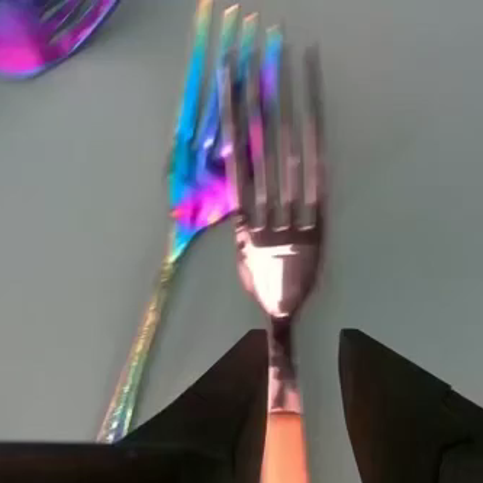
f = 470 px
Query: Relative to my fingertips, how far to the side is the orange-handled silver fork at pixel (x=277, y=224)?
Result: 0.005 meters left
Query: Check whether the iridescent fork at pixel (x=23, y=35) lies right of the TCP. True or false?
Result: False
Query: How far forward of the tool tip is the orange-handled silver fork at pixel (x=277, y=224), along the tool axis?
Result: Approx. 0.028 meters
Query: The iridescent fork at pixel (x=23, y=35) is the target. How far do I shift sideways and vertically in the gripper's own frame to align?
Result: 0.076 meters left; 0.071 meters up
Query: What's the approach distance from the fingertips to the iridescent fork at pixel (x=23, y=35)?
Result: Approx. 0.047 meters
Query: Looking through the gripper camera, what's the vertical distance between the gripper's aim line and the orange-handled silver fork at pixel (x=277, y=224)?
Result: 0.022 meters up
